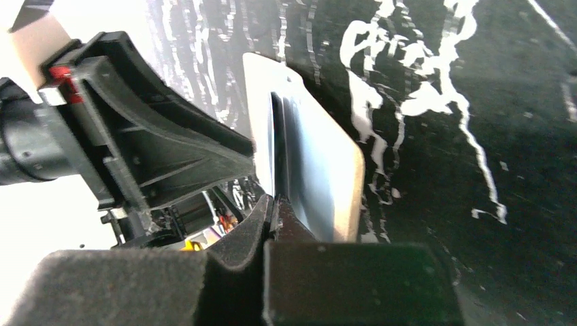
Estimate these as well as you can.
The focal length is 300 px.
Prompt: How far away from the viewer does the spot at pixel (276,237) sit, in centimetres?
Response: 8.7 centimetres

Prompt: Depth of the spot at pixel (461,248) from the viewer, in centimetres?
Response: 11.3 centimetres

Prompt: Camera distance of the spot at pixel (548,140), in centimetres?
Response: 7.8 centimetres

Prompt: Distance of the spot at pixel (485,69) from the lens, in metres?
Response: 0.084 metres

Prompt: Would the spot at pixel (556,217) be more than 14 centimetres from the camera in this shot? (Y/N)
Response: N

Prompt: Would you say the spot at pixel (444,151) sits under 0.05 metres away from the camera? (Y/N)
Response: N

